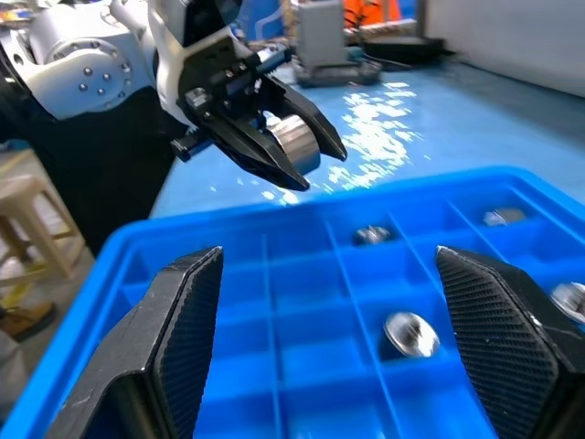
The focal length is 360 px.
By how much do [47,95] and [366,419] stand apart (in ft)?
0.964

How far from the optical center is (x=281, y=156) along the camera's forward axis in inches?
7.81

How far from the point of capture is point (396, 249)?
0.253 metres

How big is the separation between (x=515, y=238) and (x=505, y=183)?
55 millimetres

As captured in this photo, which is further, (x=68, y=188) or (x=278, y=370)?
(x=68, y=188)

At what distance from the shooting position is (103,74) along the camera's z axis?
26.3 cm

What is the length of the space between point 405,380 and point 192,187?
339mm

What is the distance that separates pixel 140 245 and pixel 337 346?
17.1 centimetres

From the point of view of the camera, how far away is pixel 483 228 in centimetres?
26.2

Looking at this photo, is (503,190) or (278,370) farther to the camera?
(503,190)

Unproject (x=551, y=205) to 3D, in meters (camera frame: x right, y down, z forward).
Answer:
(0.195, -0.012, 0.263)

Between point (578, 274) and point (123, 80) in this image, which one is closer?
point (578, 274)

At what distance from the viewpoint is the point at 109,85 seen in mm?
270

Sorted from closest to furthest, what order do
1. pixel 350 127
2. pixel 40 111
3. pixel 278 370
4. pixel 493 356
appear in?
pixel 493 356
pixel 278 370
pixel 40 111
pixel 350 127

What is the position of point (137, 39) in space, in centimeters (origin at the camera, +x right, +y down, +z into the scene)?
(-10.5, -12.9, 25.5)

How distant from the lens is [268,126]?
0.213 meters

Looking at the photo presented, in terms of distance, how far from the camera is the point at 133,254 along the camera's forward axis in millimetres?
279

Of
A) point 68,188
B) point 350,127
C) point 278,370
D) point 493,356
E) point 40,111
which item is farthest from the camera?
point 68,188

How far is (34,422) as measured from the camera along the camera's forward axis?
0.161 m

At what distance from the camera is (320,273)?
253 millimetres

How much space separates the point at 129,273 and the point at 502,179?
298 millimetres

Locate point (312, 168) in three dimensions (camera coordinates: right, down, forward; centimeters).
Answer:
(1.6, -3.1, 21.9)

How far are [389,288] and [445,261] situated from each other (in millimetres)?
160
